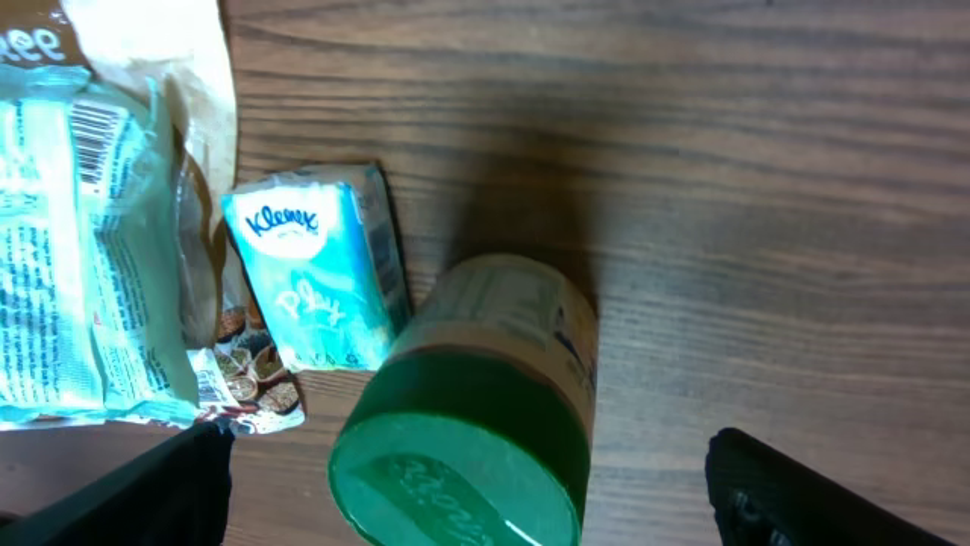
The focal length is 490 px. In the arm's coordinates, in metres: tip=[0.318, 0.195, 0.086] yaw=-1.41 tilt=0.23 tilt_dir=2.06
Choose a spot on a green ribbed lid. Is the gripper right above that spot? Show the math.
Green ribbed lid: at (459, 460)
Going straight down, the gripper lands at: (502, 373)
Gap right in the image ≈ -0.007 m
Gap up in the image ≈ -0.015 m
Image right, in the arm's axes = (cos(yaw), sin(yaw)) = (cos(-1.41), sin(-1.41)) = (0.160, -0.987)
Image up, in the arm's axes = (-sin(yaw), cos(yaw)) = (0.987, 0.160)
Move = gap right · image right + gap up · image up = -0.007 · (0.160, -0.987) + (-0.015) · (0.987, 0.160) = (-0.016, 0.005) m
Target = tip + move = (0.318, 0.195) + (-0.016, 0.005) = (0.302, 0.200) m
Length of the move = √((-0.016)² + 0.005²) = 0.017 m
Lined up (within 0.02 m)? 0.017 < 0.02, so yes
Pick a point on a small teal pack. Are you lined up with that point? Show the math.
Small teal pack: at (308, 219)
Going straight down, the gripper lands at: (502, 373)
Gap right in the image ≈ -0.074 m
Gap up in the image ≈ 0.013 m
Image right, in the arm's axes = (cos(yaw), sin(yaw)) = (cos(-1.41), sin(-1.41)) = (0.160, -0.987)
Image up, in the arm's axes = (-sin(yaw), cos(yaw)) = (0.987, 0.160)
Move = gap right · image right + gap up · image up = -0.074 · (0.160, -0.987) + 0.013 · (0.987, 0.160) = (0.001, 0.075) m
Target = tip + move = (0.318, 0.195) + (0.001, 0.075) = (0.319, 0.270) m
Length of the move = √(0.001² + 0.075²) = 0.075 m
Lined up (within 0.02 m)? 0.075 ≥ 0.02, so no
